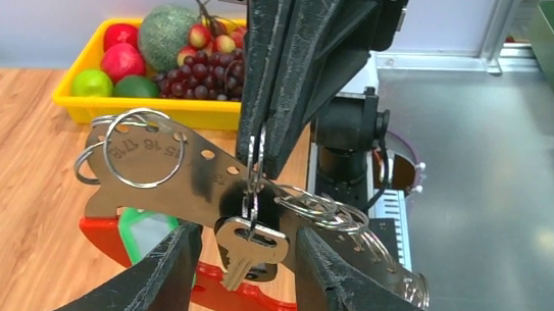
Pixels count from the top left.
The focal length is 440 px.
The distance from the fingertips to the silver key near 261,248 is 0.9 cm.
